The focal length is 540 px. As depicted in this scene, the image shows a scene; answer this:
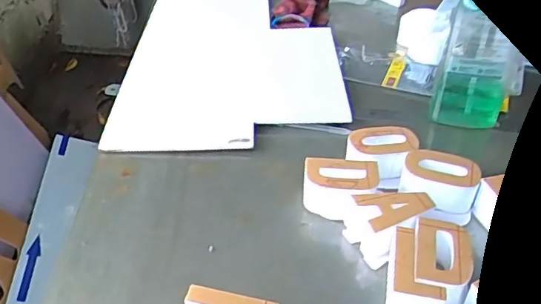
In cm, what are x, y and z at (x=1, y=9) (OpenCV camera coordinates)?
(-92.5, -49.1, 185.3)

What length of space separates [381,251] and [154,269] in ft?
0.78

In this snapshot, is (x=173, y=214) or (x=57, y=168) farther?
(x=57, y=168)

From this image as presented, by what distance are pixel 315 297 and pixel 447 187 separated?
0.20m

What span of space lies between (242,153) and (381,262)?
234mm

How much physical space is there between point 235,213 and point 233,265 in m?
0.07

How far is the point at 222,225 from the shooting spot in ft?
1.96

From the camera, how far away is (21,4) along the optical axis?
197.2 centimetres

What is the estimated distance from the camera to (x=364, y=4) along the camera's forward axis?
43.76 inches

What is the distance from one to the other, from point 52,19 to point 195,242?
2.20 metres

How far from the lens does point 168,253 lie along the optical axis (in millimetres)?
568

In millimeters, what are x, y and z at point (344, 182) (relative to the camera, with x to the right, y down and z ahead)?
(83, 34, 598)

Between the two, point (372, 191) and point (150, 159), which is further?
point (150, 159)

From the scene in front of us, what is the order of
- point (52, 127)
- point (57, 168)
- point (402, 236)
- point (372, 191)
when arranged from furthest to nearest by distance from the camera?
point (52, 127) > point (57, 168) > point (372, 191) > point (402, 236)

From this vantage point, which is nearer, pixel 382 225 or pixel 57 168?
pixel 382 225

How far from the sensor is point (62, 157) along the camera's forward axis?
181.0 centimetres

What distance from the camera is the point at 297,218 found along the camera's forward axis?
0.61m

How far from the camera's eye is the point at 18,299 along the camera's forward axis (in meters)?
1.40

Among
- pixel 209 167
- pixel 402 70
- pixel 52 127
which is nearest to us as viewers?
pixel 209 167

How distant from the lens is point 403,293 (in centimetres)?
48.1

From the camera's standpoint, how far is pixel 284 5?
3.476 feet

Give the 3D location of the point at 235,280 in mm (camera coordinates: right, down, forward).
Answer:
(-35, 129, 539)

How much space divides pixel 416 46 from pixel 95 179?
592 mm
